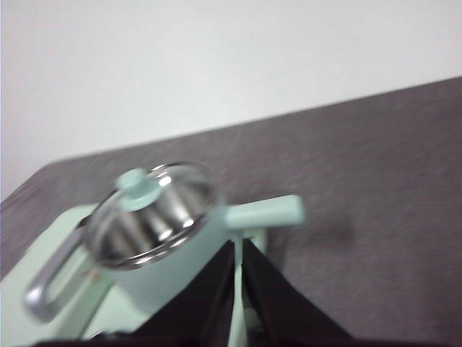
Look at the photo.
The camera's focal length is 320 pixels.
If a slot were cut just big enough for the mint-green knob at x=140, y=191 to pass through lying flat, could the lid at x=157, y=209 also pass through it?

no

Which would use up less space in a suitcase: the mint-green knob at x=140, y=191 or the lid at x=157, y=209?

the mint-green knob

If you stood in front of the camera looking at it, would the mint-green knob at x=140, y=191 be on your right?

yes

